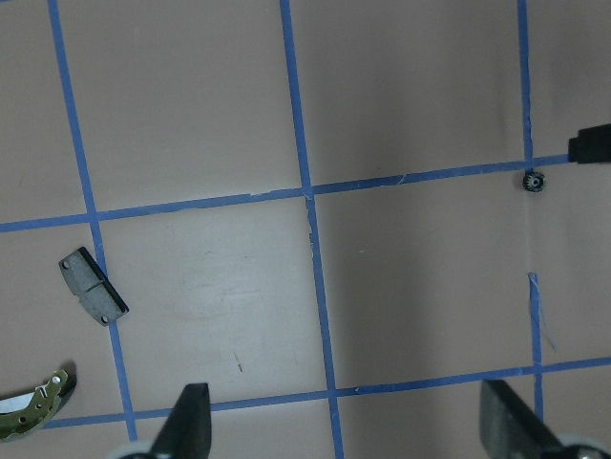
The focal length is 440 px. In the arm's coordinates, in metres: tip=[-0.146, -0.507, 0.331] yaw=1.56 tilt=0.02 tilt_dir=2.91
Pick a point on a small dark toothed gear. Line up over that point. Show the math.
Small dark toothed gear: pixel (533, 182)
Going straight down, the gripper lands at: (320, 253)
Gap right in the image ≈ 0.231 m
Gap up in the image ≈ 0.075 m
Image right, in the arm's axes = (cos(yaw), sin(yaw)) = (cos(1.56), sin(1.56)) = (0.011, 1.000)
Image up, in the arm's axes = (-sin(yaw), cos(yaw)) = (-1.000, 0.011)
Move = gap right · image right + gap up · image up = 0.231 · (0.011, 1.000) + 0.075 · (-1.000, 0.011) = (-0.072, 0.232) m
Target = tip + move = (-0.146, -0.507) + (-0.072, 0.232) = (-0.218, -0.275) m
Distance to move = √((-0.072)² + 0.232²) = 0.243 m
Lined up before moving (within 0.02 m)? 0.243 ≥ 0.02, so no
